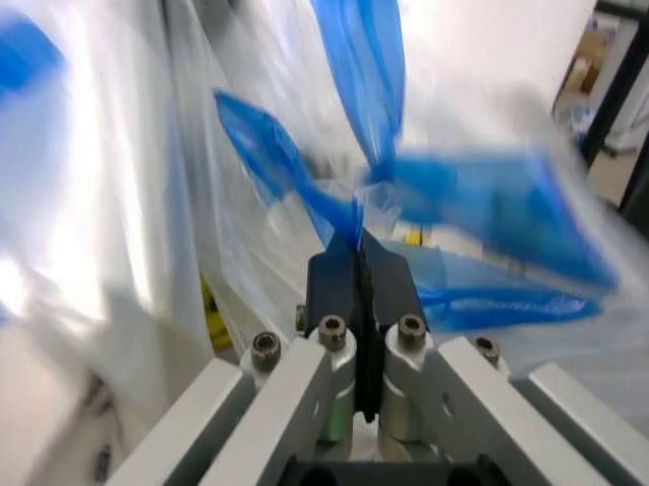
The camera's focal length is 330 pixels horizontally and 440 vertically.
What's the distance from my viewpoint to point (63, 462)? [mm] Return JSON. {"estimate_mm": 251}
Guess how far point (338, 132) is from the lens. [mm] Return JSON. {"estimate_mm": 251}
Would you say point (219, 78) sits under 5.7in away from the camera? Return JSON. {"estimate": false}
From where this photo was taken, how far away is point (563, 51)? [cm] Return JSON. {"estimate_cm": 43.8}
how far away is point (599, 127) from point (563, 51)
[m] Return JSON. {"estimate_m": 0.769}
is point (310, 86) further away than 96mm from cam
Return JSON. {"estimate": true}
